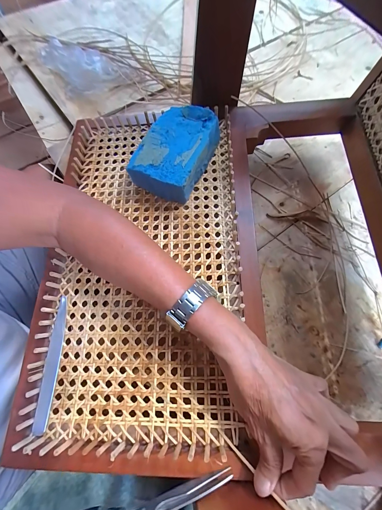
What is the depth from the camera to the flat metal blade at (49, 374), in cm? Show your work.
Edges: (66, 296), (37, 436)
Actual span across the line of sight ≈ 17.5 cm
Apparent span = √((66 − 37)² + (436 − 296)²) = 143 px
Focal length ≈ 220 px
Distance = focal length × actual span / apparent span = 220 × 17.5 / 143 = 26.9 cm
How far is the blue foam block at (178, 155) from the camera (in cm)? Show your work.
Edges: (202, 106), (151, 193)
Actual span across the line of sight ≈ 14.8 cm
Apparent span = √((202 − 151)² + (193 − 106)²) = 101 px
Distance = focal length × actual span / apparent span = 220 × 14.8 / 101 = 32.2 cm
